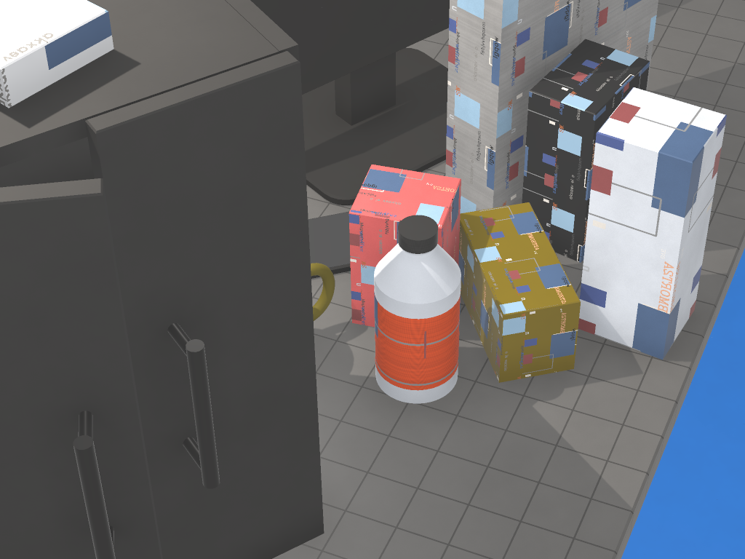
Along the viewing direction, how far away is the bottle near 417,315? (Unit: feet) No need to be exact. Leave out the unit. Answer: 4
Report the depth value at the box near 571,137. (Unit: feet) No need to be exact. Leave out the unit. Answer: 4
